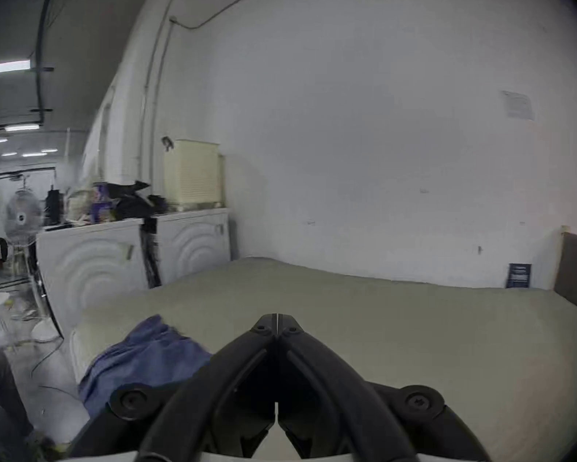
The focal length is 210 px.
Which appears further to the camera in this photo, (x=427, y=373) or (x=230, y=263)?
(x=230, y=263)

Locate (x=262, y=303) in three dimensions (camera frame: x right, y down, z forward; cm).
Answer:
(-10.5, 29.2, 80.0)

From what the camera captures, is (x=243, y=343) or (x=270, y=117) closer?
(x=243, y=343)

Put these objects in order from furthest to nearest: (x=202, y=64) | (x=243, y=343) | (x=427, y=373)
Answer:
1. (x=202, y=64)
2. (x=427, y=373)
3. (x=243, y=343)

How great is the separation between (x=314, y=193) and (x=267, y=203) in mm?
354

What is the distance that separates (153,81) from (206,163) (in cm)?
126.5

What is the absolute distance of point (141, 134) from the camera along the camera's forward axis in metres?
1.47

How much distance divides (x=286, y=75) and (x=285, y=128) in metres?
0.41

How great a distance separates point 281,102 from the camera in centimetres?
123.1

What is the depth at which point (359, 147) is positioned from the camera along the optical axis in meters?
1.04

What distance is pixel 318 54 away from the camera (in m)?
1.03

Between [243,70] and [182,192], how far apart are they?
1132 millimetres

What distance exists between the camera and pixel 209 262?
1297 mm

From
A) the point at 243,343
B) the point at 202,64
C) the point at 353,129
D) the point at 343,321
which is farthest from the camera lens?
the point at 202,64

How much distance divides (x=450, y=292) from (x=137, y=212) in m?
1.64

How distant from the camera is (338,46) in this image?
958 millimetres

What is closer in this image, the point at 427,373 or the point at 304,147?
the point at 427,373

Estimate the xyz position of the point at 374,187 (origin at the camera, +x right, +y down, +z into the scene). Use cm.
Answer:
(46.2, -22.8, 103.4)

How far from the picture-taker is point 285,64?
116.3cm

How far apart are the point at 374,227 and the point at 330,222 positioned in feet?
0.86

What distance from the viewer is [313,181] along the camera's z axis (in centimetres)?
121.1

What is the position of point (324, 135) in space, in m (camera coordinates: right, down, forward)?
(0.214, -0.559, 1.131)

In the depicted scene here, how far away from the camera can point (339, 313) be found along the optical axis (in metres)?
0.72
